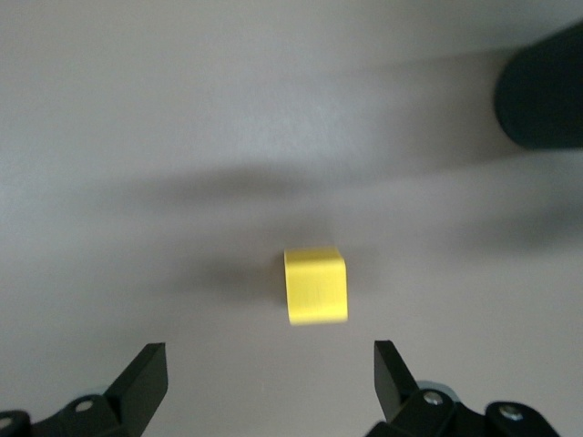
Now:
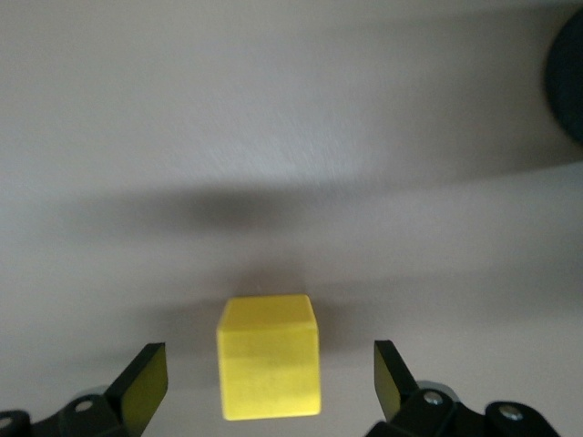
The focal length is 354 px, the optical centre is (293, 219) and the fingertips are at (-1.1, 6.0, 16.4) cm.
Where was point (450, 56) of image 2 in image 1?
[424, 87]
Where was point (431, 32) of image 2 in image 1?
[410, 71]
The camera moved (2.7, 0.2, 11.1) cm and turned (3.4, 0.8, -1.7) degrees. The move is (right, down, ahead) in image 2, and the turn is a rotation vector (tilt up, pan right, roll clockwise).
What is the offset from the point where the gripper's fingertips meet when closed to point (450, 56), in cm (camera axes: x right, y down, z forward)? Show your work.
In image 1: (424, 87)
Lens distortion: small
Without the rotation = (424, 87) rotated by (-3.4, -0.8, 1.7) degrees = (419, 115)
Disparity in y = 115 - 56 = 59 px
Pixels from centre = 115 - 219 = -104 px
Depth = (focal length * move down - pixels from centre * move ahead) / disparity = (354 * 0.2 - (-104) * 11.1) / 59 = (70.8 - (-1154.4)) / 59 = 1225.2 / 59 = 20.8 cm
Right of the camera ≈ 9.3 cm
Down from the camera ≈ -9.7 cm
Offset = (right, down, depth) - fingertips = (9.3, -9.7, 20.8) - (-1.1, 6.0, 16.4) = (10.4, -15.7, 4.4) cm
Between the fingers? no
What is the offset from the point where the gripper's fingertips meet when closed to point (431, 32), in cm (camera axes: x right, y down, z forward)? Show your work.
In image 1: (410, 71)
Lens distortion: small
Without the rotation = (410, 71) rotated by (-3.4, -0.8, 1.7) degrees = (406, 99)
Disparity in y = 99 - 32 = 67 px
Pixels from centre = 99 - 219 = -120 px
Depth = (focal length * move down - pixels from centre * move ahead) / disparity = (354 * 0.2 - (-120) * 11.1) / 67 = (70.8 - (-1332)) / 67 = 1402.8 / 67 = 20.9 cm
Right of the camera ≈ 8.2 cm
Down from the camera ≈ -11.2 cm
Offset = (right, down, depth) - fingertips = (8.2, -11.2, 20.9) - (-1.1, 6.0, 16.4) = (9.3, -17.2, 4.5) cm
Between the fingers? no
